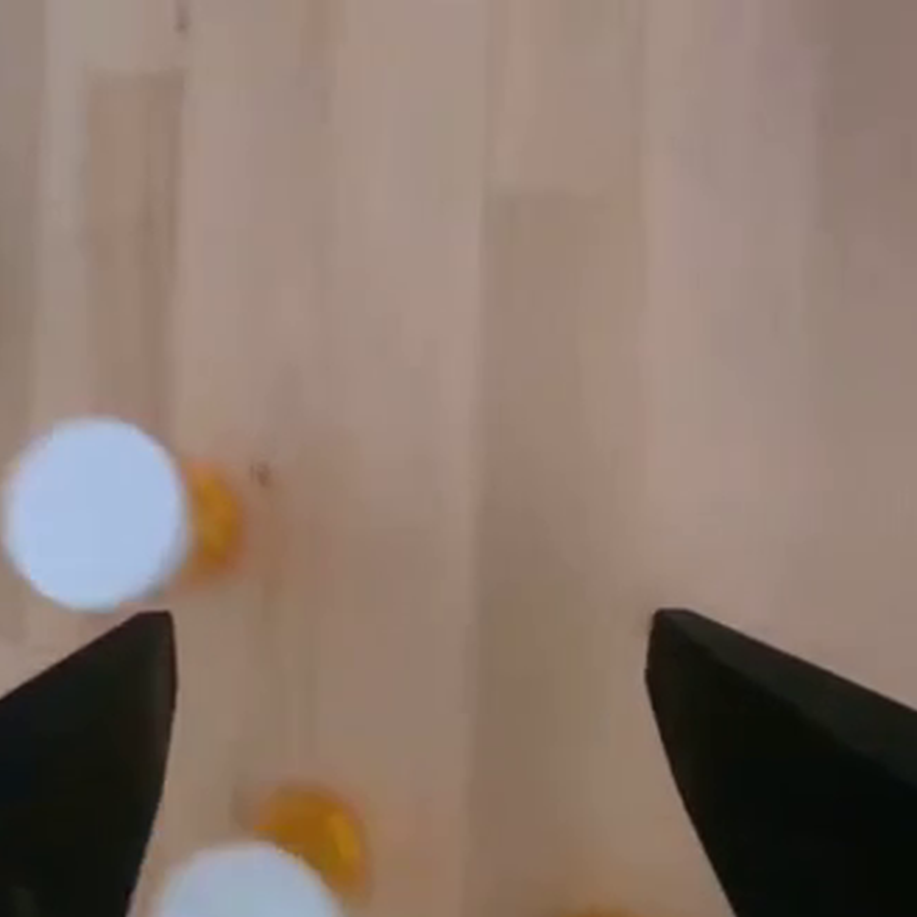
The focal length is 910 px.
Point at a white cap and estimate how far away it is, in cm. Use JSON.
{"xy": [98, 539], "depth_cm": 20.7}
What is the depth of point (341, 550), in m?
0.263
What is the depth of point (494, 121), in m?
0.266
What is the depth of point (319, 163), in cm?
27.3
